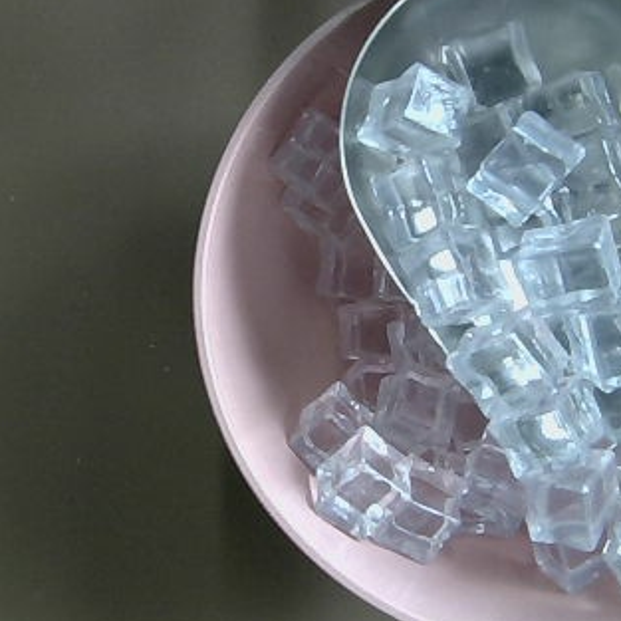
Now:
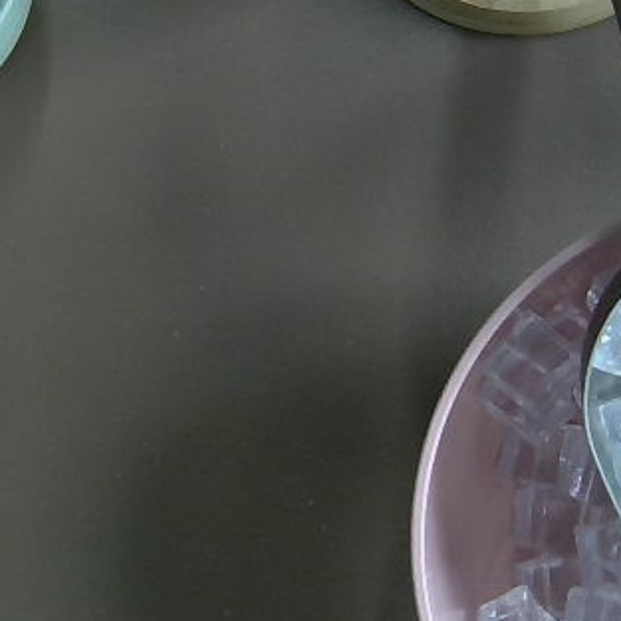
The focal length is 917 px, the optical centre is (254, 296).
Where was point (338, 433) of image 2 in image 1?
[174, 278]
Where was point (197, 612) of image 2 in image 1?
[50, 462]
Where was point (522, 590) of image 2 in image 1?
[337, 386]
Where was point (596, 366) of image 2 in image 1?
[359, 142]
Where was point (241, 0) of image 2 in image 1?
out of view
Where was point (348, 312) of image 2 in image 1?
[176, 161]
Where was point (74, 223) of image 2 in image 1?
out of view
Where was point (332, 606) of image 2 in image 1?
[179, 443]
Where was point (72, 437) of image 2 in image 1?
out of view
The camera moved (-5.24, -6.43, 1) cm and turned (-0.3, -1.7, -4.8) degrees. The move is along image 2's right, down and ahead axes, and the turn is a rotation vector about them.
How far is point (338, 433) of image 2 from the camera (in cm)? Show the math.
In image 1: (174, 278)
Lens distortion: small
Corrected for the turn = (174, 278) rotated by (0.3, 1.7, 4.8) degrees = (203, 268)
Shift in y = 268 - 433 = -165 px
Pixels from centre = 268 - 296 = -28 px
Depth = (focal length * move down - pixels from centre * move ahead) / shift = (917 * (-6.43) - (-28) * 1) / (-165) = (-5896.31 - (-28)) / (-165) = -5868.31 / (-165) = 35.6 cm
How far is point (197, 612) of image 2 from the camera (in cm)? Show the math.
In image 1: (50, 462)
Lens distortion: small
Corrected for the turn = (50, 462) rotated by (0.3, 1.7, 4.8) degrees = (66, 440)
Shift in y = 440 - 612 = -172 px
Pixels from centre = 440 - 296 = 144 px
Depth = (focal length * move down - pixels from centre * move ahead) / shift = (917 * (-6.43) - 144 * 1) / (-172) = (-5896.31 - 144) / (-172) = -6040.31 / (-172) = 35.1 cm
